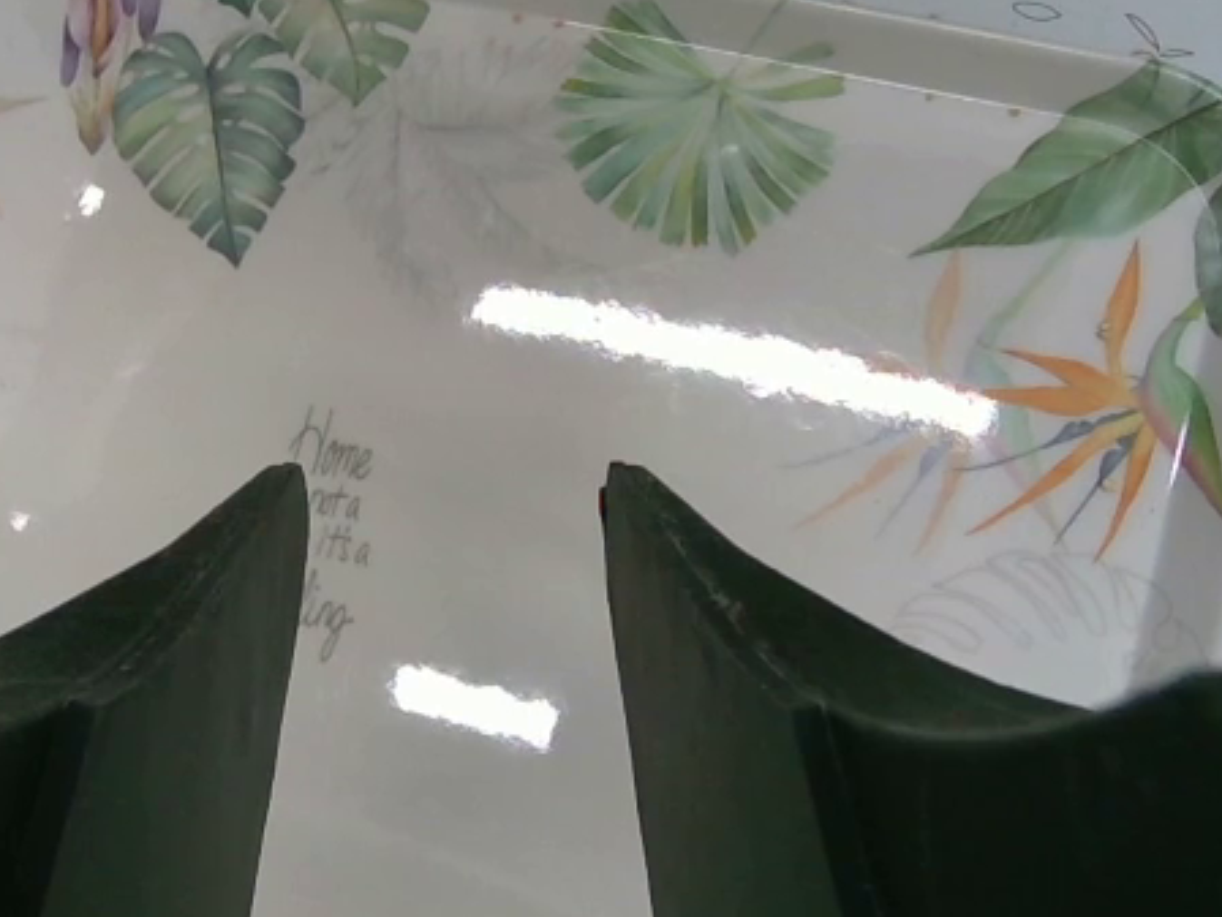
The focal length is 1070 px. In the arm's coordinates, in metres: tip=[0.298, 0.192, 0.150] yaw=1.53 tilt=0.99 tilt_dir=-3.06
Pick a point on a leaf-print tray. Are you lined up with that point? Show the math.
Leaf-print tray: pixel (47, 205)
Going straight down, the gripper lands at: (549, 478)
Error right in the image ≈ -0.142 m
Error up in the image ≈ 0.077 m
Image right, in the arm's axes = (cos(yaw), sin(yaw)) = (cos(1.53), sin(1.53)) = (0.041, 0.999)
Image up, in the arm's axes = (-sin(yaw), cos(yaw)) = (-0.999, 0.041)
Move = error right × image right + error up × image up = -0.142 × (0.041, 0.999) + 0.077 × (-0.999, 0.041) = (-0.083, -0.139) m
New position = tip + move = (0.298, 0.192) + (-0.083, -0.139) = (0.215, 0.053) m
Length of the move = √((-0.083)² + (-0.139)²) = 0.162 m
Lined up (within 0.02 m)? 0.162 ≥ 0.02, so no
